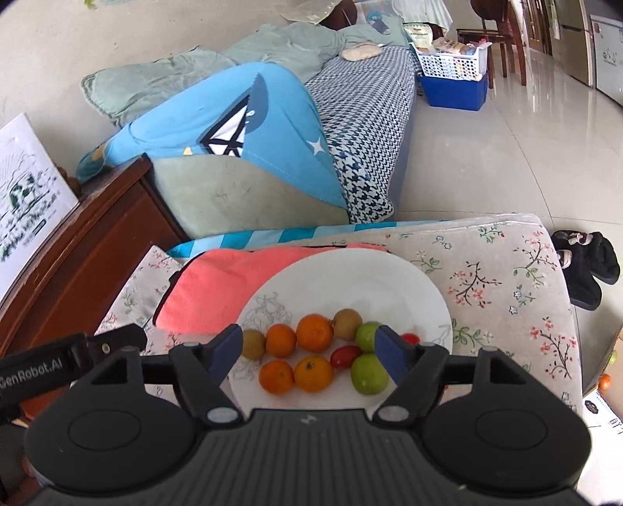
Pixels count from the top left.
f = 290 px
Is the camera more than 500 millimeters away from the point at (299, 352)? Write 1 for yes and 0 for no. 0
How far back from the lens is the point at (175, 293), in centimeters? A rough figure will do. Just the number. 34
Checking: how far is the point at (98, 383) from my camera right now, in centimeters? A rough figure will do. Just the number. 6
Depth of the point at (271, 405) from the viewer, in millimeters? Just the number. 224
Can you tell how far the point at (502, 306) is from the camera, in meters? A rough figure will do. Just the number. 0.23
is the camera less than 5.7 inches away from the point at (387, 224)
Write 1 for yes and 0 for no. 0
